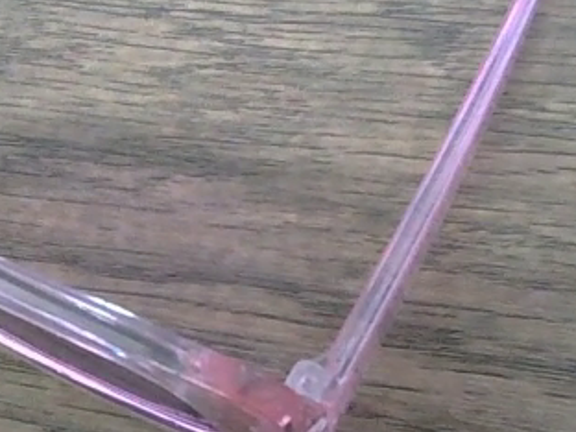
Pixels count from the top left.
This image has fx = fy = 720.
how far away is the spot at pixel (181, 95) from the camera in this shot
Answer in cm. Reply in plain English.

The spot at pixel (181, 95) sits 12.2 cm from the camera.

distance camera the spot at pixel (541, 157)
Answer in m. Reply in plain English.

From the viewpoint of this photo, the spot at pixel (541, 157) is 0.110 m away.

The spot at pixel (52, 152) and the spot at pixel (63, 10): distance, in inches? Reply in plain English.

The spot at pixel (52, 152) and the spot at pixel (63, 10) are 1.1 in apart.

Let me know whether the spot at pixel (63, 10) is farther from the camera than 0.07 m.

Yes

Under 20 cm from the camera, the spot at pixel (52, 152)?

Yes

